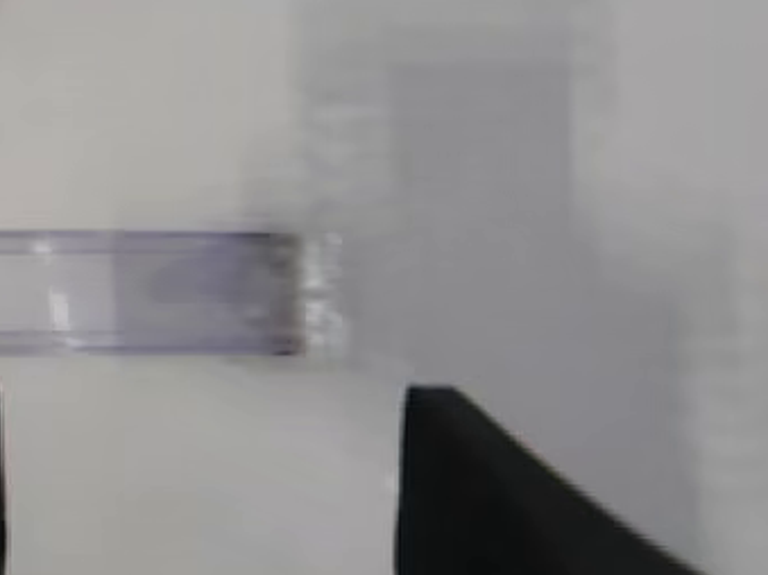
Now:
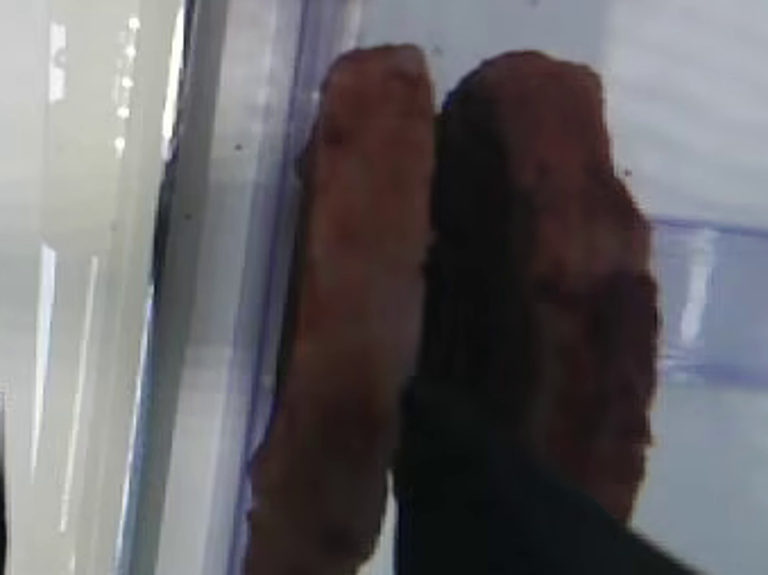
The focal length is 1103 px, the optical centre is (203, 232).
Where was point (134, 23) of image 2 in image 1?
out of view
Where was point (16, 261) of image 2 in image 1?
out of view
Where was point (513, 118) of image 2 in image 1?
out of view
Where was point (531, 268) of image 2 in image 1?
out of view
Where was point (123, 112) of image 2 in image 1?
out of view
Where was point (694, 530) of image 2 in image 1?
[74, 474]
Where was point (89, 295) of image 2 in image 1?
out of view
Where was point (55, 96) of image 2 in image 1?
out of view
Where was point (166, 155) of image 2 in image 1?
out of view
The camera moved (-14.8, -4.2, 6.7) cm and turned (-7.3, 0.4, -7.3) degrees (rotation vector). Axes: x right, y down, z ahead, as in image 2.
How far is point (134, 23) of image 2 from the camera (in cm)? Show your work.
Match in image 1: out of view, so can't triangulate
Depth ≈ 21.2 cm
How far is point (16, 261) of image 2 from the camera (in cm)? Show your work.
Match in image 1: out of view, so can't triangulate
Depth ≈ 21.9 cm
